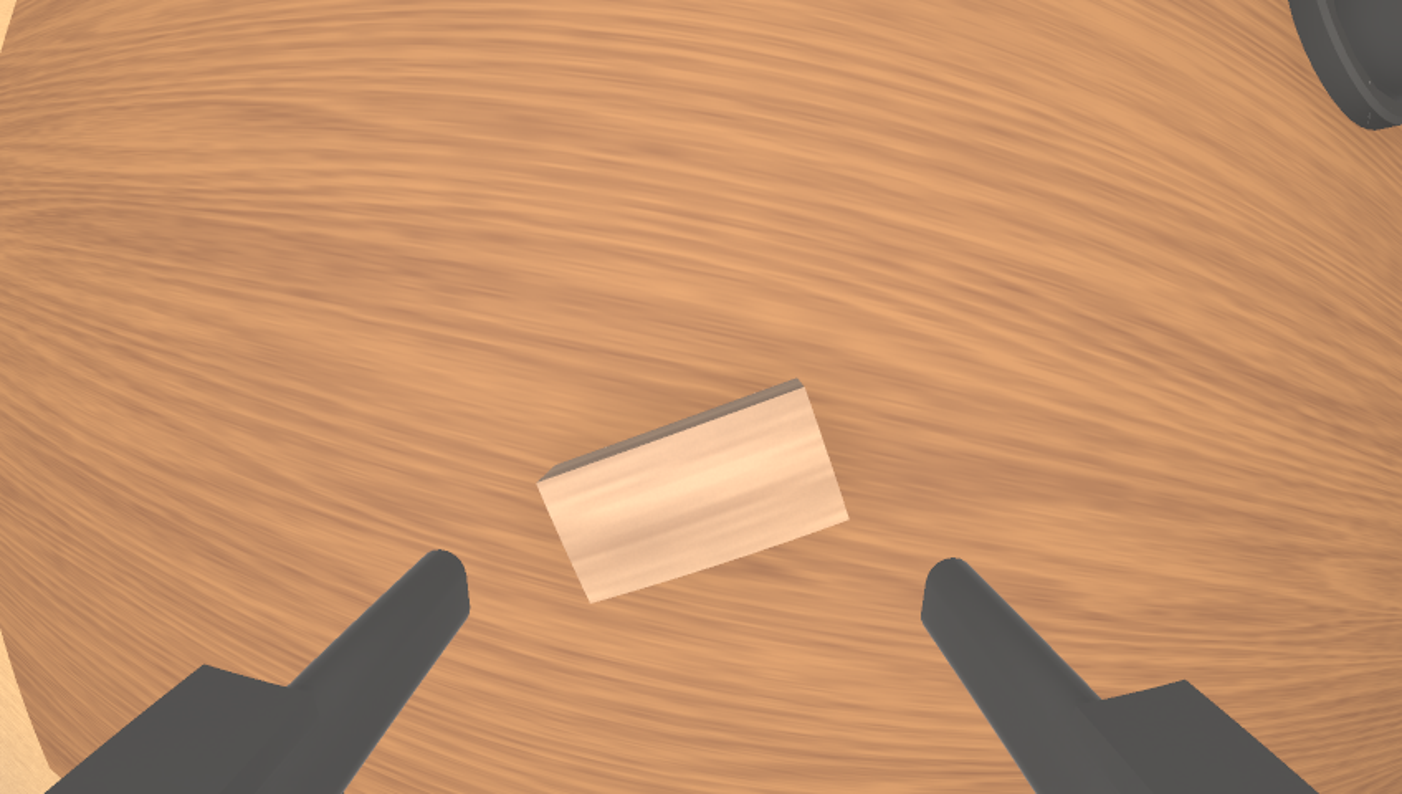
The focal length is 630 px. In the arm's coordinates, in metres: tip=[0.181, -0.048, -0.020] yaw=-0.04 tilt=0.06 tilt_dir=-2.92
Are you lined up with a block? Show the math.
Block: pixel (695, 493)
Where the gripper would land: (704, 535)
Error right in the picture: about -0.002 m
Error up in the picture: about 0.012 m
Picture right, in the arm's axes = (cos(yaw), sin(yaw)) = (cos(-0.04), sin(-0.04)) = (0.999, -0.040)
Picture up, in the arm's axes = (-sin(yaw), cos(yaw)) = (0.040, 0.999)
Move = error right * picture right + error up * picture up = -0.002 * (0.999, -0.040) + 0.012 * (0.040, 0.999) = (-0.002, 0.012) m
Target = tip + move = (0.181, -0.048) + (-0.002, 0.012) = (0.179, -0.036) m
Length of the move = sqrt((-0.002)^2 + 0.012^2) = 0.012 m
Lined up (within 0.02 m)? 0.012 < 0.02, so yes
